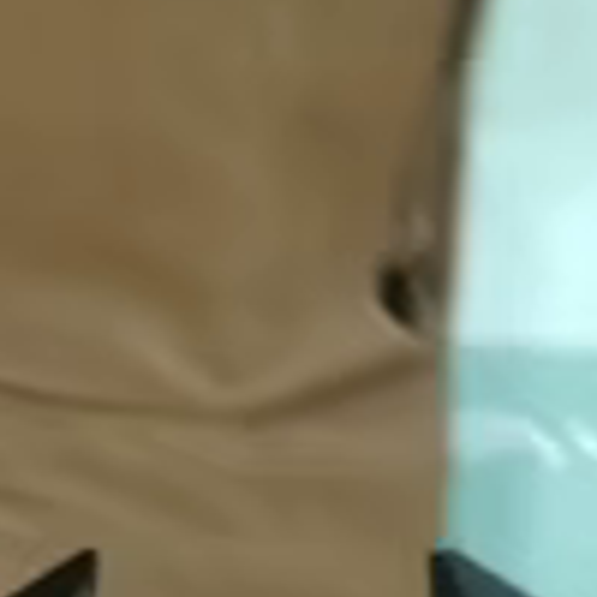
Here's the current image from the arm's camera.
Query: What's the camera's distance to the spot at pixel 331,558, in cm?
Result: Estimated at 27.9 centimetres.
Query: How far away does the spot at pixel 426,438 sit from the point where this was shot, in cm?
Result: Approximately 25.5 centimetres.
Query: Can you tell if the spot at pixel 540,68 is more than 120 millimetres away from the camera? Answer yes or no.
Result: yes
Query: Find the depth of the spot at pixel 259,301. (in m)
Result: Roughly 0.254 metres from the viewpoint.
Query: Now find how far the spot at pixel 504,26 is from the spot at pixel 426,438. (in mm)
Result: About 81 millimetres.
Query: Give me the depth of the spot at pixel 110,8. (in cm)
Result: About 23.5 centimetres from the camera.
